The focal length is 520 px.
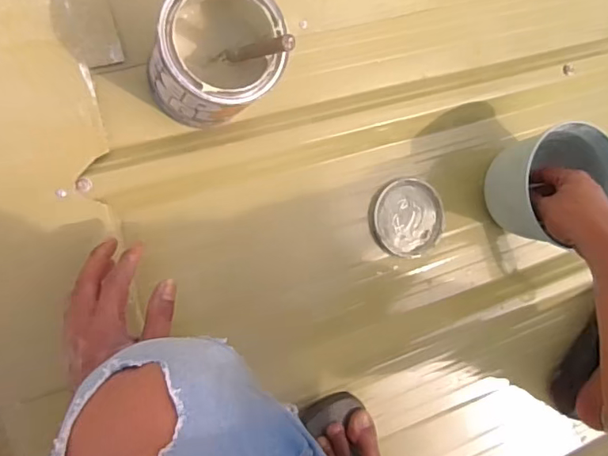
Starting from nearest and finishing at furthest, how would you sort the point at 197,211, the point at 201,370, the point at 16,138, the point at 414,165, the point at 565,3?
the point at 201,370 → the point at 16,138 → the point at 197,211 → the point at 414,165 → the point at 565,3

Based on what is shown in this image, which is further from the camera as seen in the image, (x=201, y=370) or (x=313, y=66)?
(x=313, y=66)

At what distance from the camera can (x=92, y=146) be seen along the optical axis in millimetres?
509

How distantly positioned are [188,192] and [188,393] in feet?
1.04

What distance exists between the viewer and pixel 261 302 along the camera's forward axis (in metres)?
0.61

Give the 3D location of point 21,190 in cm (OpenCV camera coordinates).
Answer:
(-26.9, -3.6, 49.9)

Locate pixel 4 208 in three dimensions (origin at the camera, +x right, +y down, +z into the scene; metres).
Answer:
(-0.282, -0.018, 0.493)

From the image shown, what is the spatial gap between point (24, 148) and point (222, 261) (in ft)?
0.73

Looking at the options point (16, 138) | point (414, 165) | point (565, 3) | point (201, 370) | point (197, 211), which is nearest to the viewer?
point (201, 370)

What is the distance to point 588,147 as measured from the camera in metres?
0.59

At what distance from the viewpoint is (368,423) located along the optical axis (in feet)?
1.94

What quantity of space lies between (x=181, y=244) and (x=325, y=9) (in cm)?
31.0

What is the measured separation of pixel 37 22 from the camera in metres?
0.49

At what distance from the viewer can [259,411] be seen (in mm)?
288

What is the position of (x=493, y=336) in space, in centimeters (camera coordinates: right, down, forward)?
(24.7, 14.1, 67.3)

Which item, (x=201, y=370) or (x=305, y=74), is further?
(x=305, y=74)

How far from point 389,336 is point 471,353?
11.2 cm

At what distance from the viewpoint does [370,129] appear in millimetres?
619

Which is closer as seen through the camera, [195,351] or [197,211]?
[195,351]

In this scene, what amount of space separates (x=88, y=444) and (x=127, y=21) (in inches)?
16.21

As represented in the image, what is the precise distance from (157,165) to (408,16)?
348 millimetres

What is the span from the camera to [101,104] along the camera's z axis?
51.0 centimetres

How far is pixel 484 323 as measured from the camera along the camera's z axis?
668 mm
